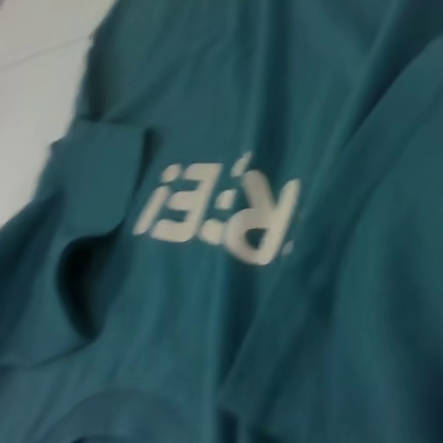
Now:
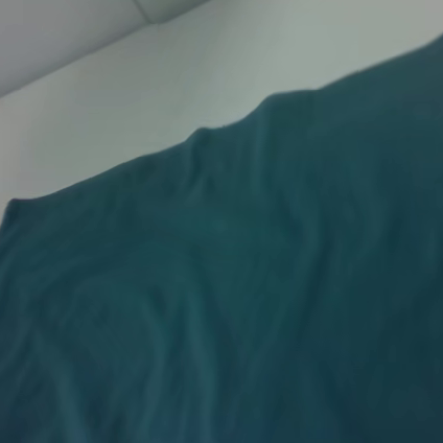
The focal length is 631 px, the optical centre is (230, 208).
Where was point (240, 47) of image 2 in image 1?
out of view
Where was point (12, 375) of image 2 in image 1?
[219, 36]
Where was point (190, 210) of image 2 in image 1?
out of view
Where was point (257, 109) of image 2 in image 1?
out of view
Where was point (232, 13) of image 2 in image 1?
out of view
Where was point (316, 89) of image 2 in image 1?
out of view
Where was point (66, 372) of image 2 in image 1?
[283, 23]
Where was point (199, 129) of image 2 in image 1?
out of view
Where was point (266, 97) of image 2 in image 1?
out of view
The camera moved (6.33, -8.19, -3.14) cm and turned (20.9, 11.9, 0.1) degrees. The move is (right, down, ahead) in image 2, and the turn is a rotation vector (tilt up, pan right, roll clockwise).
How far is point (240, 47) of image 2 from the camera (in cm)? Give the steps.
In image 1: out of view, so can't triangulate
Depth by eye: about 73.3 cm
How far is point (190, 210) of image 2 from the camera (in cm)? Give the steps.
In image 1: out of view, so can't triangulate
Depth by eye: about 52.5 cm
